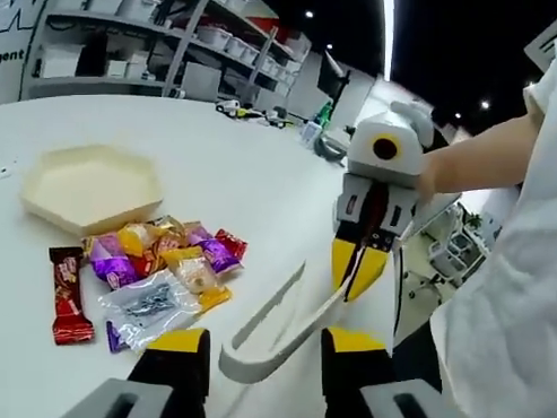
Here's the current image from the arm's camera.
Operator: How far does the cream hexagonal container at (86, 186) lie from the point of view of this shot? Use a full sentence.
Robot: Looking through the camera, the cream hexagonal container at (86, 186) is about 0.8 ft away.
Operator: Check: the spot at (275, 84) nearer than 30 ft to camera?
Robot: yes
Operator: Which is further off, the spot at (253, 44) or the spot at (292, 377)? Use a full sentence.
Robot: Comparing how far the spot at (253, 44) and the spot at (292, 377) are from the camera, the farther is the spot at (253, 44).
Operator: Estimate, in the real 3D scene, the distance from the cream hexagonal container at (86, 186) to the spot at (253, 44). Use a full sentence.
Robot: The distance of the cream hexagonal container at (86, 186) from the spot at (253, 44) is about 12.8 ft.
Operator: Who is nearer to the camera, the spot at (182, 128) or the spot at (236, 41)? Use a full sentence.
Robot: Of the spot at (182, 128) and the spot at (236, 41), the one in front from the camera's view is the spot at (182, 128).
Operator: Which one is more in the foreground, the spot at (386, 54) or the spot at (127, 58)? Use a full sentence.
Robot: Looking at the spot at (386, 54) and the spot at (127, 58), what sits nearer the lens is the spot at (127, 58).
